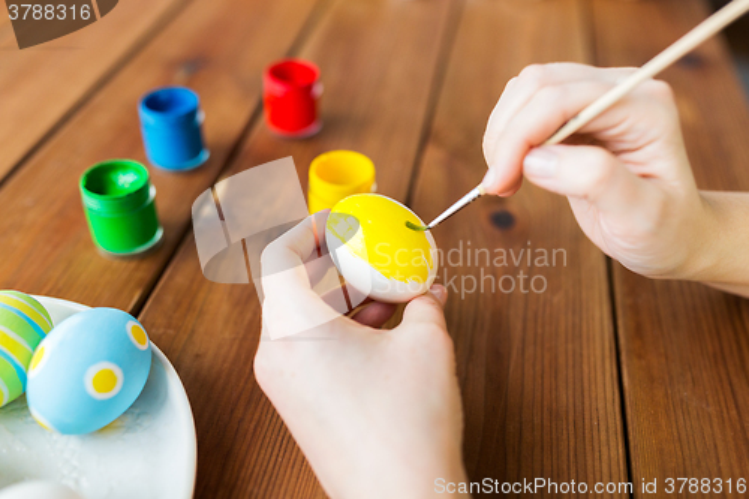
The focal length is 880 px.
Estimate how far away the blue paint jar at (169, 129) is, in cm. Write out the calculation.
Endpoints: (173, 86), (173, 171)
Physical size ≈ 4.6 cm
Size in the image = 171 − 86 = 85 px
Distance from the camera = focal length × physical size / size in the image = 880 × 4.6 / 85 = 47.6 cm
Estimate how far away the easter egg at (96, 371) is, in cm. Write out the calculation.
Endpoints: (88, 308), (88, 433)
Physical size ≈ 5.1 cm
Size in the image = 433 − 308 = 125 px
Distance from the camera = focal length × physical size / size in the image = 880 × 5.1 / 125 = 35.9 cm
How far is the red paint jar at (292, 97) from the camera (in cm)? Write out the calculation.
Endpoints: (293, 58), (293, 137)
Physical size ≈ 4.6 cm
Size in the image = 137 − 58 = 79 px
Distance from the camera = focal length × physical size / size in the image = 880 × 4.6 / 79 = 51.2 cm
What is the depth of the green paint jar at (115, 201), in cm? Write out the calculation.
Endpoints: (111, 159), (131, 254)
Physical size ≈ 4.8 cm
Size in the image = √((131 − 111)² + (254 − 159)²) = 97 px
Distance from the camera = focal length × physical size / size in the image = 880 × 4.8 / 97 = 43.5 cm
